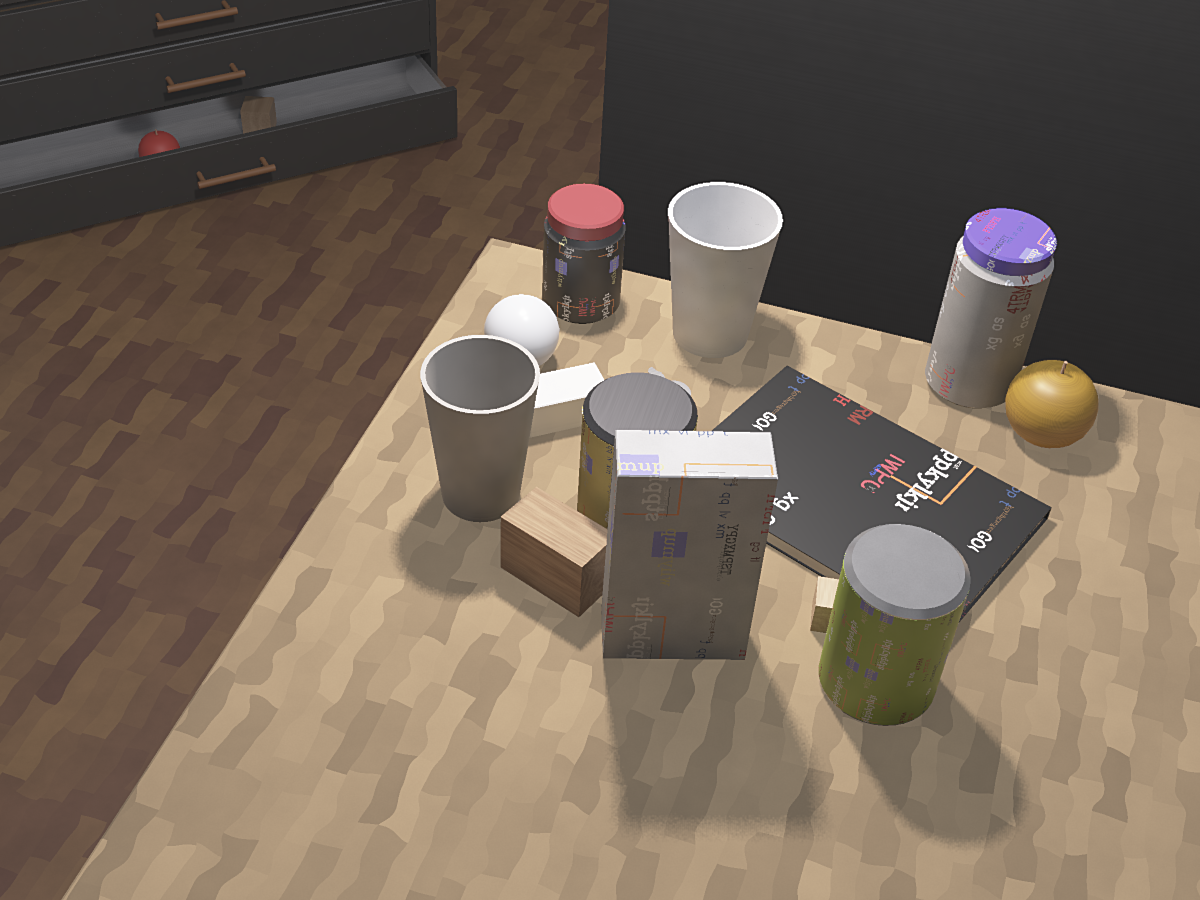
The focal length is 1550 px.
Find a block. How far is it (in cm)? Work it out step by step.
Location: (554, 550)
Edge pixels: (532, 586), (578, 513)
Apparent size = √((578 - 532)² + (586 - 513)²) = 86 px
Actual size ≈ 5.9 cm
Distance = focal length · actual size / apparent size = 1550 · 5.9 / 86 = 106.3 cm
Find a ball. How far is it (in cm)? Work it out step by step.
Location: (525, 325)
Edge pixels: (494, 306), (557, 342)
Apparent size = √((557 - 494)² + (342 - 306)²) = 73 px
Actual size ≈ 5.4 cm
Distance = focal length · actual size / apparent size = 1550 · 5.4 / 73 = 114.7 cm
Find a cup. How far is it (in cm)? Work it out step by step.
Location: (718, 273)
Edge pixels: (723, 183), (730, 355)
Apparent size = √((730 - 723)² + (355 - 183)²) = 172 px
Actual size ≈ 13.0 cm
Distance = focal length · actual size / apparent size = 1550 · 13.0 / 172 = 117.2 cm
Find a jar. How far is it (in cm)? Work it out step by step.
Location: (583, 253)
Edge pixels: (580, 323), (586, 184)
Apparent size = √((586 - 580)² + (323 - 184)²) = 139 px
Actual size ≈ 10.7 cm
Distance = focal length · actual size / apparent size = 1550 · 10.7 / 139 = 119.3 cm
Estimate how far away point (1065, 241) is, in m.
1.527
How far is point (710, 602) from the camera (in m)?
0.949
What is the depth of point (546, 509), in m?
1.009
